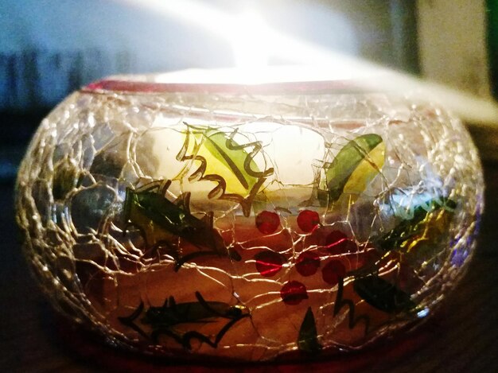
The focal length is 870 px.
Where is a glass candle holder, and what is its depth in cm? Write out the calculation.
Location: (249, 215)
Edge pixels: (17, 209), (478, 215)
Apparent span = √((478 - 17)² + (215 - 209)²) = 461 px
Physical span ≈ 10.0 cm
Depth = focal length × physical span / apparent span = 870 × 10.0 / 461 = 18.9 cm
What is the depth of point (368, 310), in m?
0.191
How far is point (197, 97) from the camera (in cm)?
19.4
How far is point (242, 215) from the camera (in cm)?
18.1
